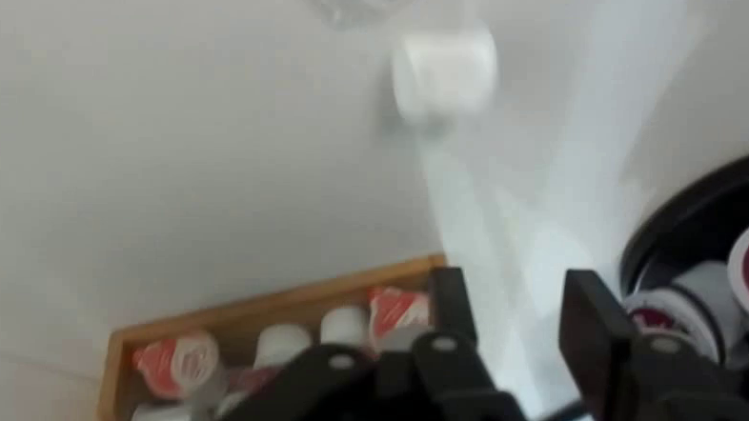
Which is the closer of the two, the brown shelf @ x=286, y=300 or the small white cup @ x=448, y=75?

small white cup

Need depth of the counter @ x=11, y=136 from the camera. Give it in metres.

0.255

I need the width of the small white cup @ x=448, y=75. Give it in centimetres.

4.0

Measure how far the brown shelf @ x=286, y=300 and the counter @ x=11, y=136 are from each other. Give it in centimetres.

13.6

